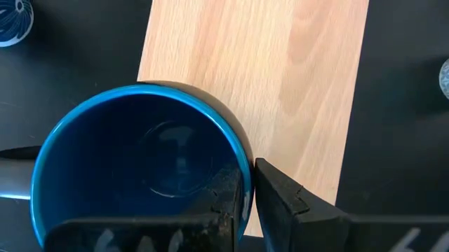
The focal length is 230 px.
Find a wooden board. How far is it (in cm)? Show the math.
Location: (281, 83)
Edge pixels: (140, 67), (351, 102)
Span in pixels = sqrt((351 - 140)^2 + (102 - 67)^2) = 214 px
Actual span: about 18.8 cm
Depth = focal length * actual span / span in pixels = 230 * 18.8 / 214 = 20.2 cm
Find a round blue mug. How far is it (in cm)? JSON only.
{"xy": [140, 171], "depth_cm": 14.3}
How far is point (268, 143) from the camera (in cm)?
20.0
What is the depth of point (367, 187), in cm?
26.2
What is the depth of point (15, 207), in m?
0.224
